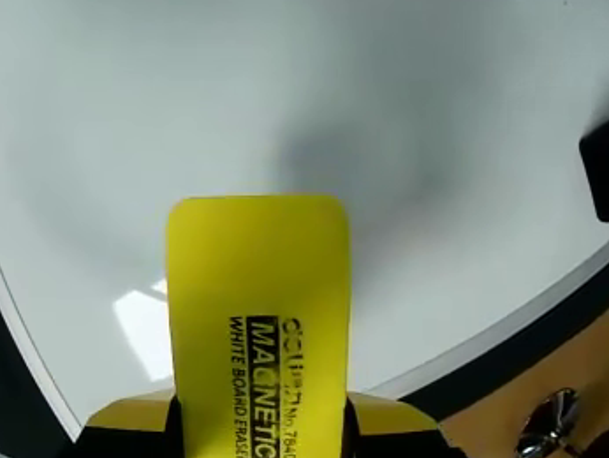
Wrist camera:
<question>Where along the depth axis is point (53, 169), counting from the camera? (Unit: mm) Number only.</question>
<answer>198</answer>
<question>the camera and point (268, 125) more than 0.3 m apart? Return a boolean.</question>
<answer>false</answer>
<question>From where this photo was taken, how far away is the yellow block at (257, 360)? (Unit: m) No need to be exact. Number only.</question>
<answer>0.09</answer>
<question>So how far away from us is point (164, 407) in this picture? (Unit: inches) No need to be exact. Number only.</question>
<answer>3</answer>
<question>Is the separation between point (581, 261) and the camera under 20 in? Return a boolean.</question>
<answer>true</answer>
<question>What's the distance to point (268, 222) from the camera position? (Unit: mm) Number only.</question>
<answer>89</answer>
